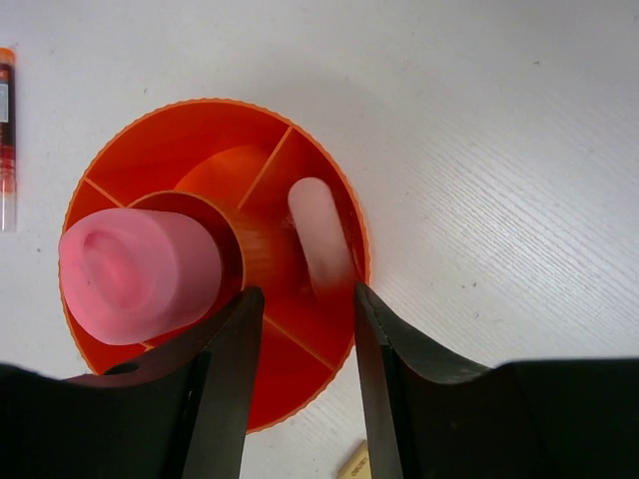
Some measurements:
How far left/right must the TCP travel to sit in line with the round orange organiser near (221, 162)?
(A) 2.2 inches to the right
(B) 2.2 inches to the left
(B)
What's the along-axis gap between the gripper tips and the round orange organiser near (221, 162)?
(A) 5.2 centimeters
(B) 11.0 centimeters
(B)
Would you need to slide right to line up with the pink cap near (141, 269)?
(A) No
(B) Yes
(A)
